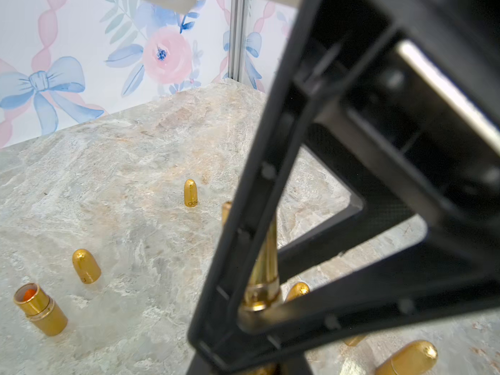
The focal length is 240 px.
the gold bullet-shaped lipstick at (190, 186) depth along approach from the gripper tips: 9.4 inches
lateral correction for the gold bullet-shaped lipstick at (190, 186): left 3.2 inches
